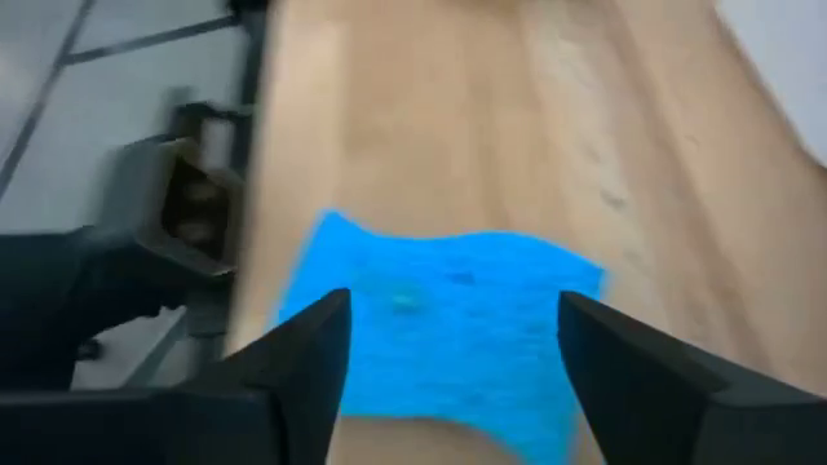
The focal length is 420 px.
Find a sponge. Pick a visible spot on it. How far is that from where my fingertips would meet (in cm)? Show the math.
Where the fingertips would meet: pixel (456, 308), depth ≈ 10.9 cm
Sponge: pixel (439, 362), depth ≈ 14.4 cm
Ahead = object depth - fingertip depth = 14.4 - 10.9 = 3.5 cm
Right of the fingertips ≈ -0.2 cm
Down from the fingertips ≈ 2.5 cm
Distance = sqrt(ahead^2 + right^2 + down^2) = sqrt(3.5^2 + (-0.2)^2 + 2.5^2) = 4.3 cm
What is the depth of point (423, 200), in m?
0.173
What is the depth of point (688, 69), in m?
0.171
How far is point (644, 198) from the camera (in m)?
0.153
